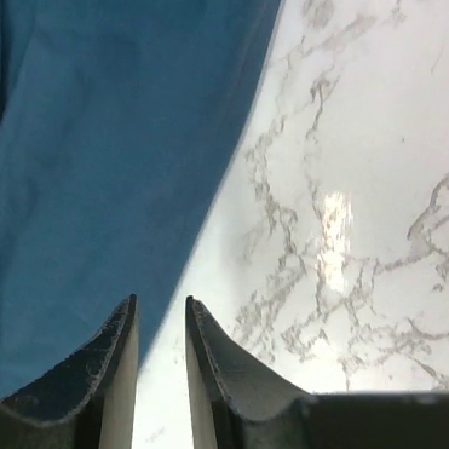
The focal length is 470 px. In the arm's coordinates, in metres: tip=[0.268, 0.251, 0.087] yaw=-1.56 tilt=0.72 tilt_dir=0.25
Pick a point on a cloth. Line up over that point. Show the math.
Cloth: at (12, 126)
Where the gripper would land: (194, 263)
Offset right in the image ≈ -0.083 m
Offset up in the image ≈ 0.064 m
Image right, in the arm's axes = (cos(yaw), sin(yaw)) = (cos(-1.56), sin(-1.56)) = (0.011, -1.000)
Image up, in the arm's axes = (-sin(yaw), cos(yaw)) = (1.000, 0.011)
Move = offset right × image right + offset up × image up = -0.083 × (0.011, -1.000) + 0.064 × (1.000, 0.011) = (0.063, 0.084) m
New position = tip + move = (0.268, 0.251) + (0.063, 0.084) = (0.331, 0.335) m
Distance to move = √(0.063² + 0.084²) = 0.105 m
Already lined up (within 0.02 m)? 0.105 ≥ 0.02, so no
